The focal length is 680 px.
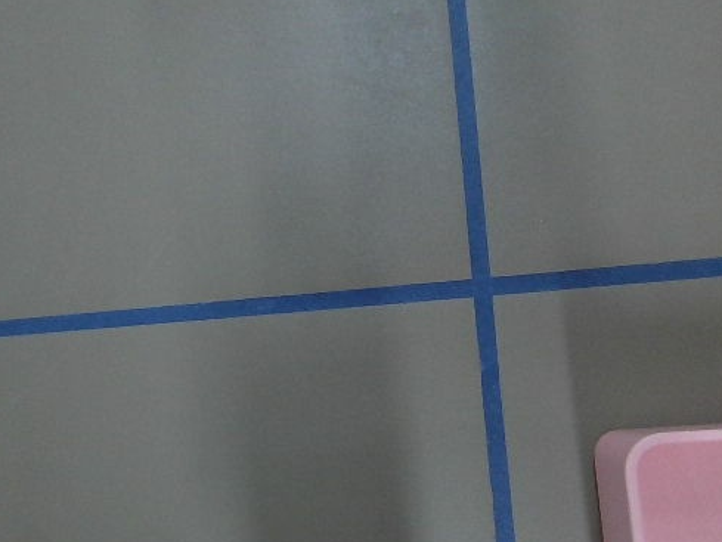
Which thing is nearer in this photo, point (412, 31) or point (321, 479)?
point (321, 479)

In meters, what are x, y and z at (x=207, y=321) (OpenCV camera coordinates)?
(-0.088, 0.029, 0.388)

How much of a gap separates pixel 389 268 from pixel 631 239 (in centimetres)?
12.9

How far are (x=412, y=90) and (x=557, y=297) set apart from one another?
5.53 inches

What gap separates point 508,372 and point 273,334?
130 mm

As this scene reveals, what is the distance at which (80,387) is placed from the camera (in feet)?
1.286

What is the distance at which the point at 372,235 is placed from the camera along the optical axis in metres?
0.383

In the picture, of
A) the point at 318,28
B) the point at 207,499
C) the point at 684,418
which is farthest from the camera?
the point at 318,28

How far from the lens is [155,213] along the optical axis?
1.313ft

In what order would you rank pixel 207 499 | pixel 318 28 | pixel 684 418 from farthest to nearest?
pixel 318 28 → pixel 207 499 → pixel 684 418

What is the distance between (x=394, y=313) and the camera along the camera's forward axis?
37.6 cm

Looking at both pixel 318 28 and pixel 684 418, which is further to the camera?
pixel 318 28

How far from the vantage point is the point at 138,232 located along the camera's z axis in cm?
40.0

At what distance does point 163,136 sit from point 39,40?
0.105m

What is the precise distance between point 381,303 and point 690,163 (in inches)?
7.03

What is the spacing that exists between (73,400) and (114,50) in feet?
0.695

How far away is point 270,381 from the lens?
37.9 cm

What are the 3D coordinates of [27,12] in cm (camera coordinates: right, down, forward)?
(-20.9, -16.1, 42.7)

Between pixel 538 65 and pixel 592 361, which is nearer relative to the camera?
pixel 592 361

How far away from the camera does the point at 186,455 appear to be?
37.9 cm

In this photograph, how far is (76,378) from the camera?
39.3 centimetres

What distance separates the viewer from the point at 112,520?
38.0 cm

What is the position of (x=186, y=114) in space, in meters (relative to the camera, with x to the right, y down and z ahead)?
(-0.103, -0.093, 0.406)
